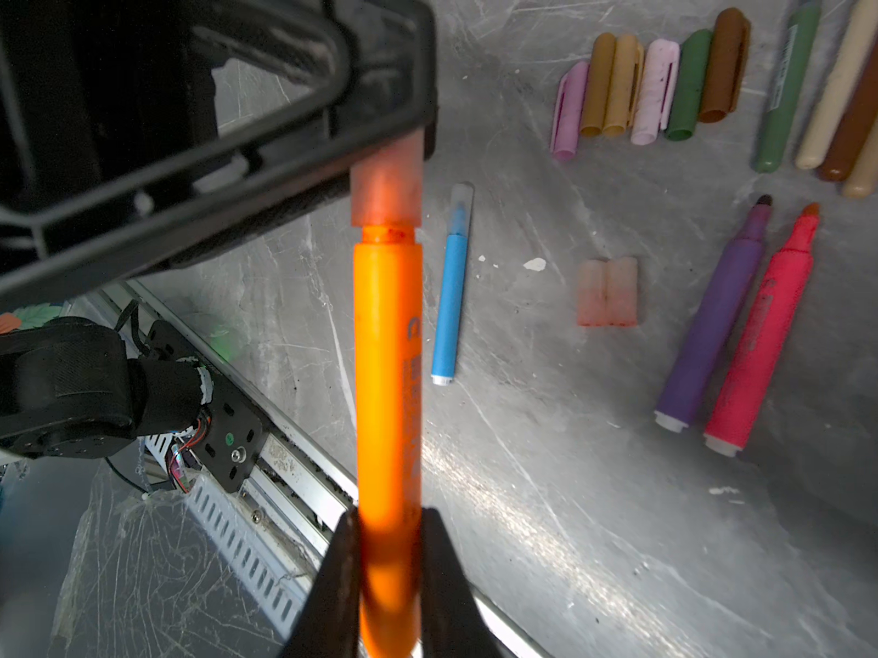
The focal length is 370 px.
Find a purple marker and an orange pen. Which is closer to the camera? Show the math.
Purple marker: pixel (741, 256), depth ~ 18.7 cm
Orange pen: pixel (393, 261), depth ~ 7.1 cm
Comparison: 7.1 < 18.7
Closer: orange pen
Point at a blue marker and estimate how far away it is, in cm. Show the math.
Position in the image: (445, 355)
Edge pixels: (441, 385), (464, 183)
Size in pixels = sqrt((464 - 441)**2 + (385 - 183)**2) = 203 px
Actual size ~ 13.6 cm
Distance = focal length * actual size / size in pixels = 370 * 13.6 / 203 = 24.8 cm
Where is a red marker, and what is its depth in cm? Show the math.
Position in the image: (766, 330)
Edge pixels: (719, 452), (815, 203)
Size in pixels = sqrt((815 - 719)**2 + (452 - 203)**2) = 267 px
Actual size ~ 12.5 cm
Distance = focal length * actual size / size in pixels = 370 * 12.5 / 267 = 17.3 cm
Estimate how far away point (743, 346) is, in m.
0.184
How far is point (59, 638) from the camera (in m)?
0.410
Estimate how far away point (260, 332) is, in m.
0.351
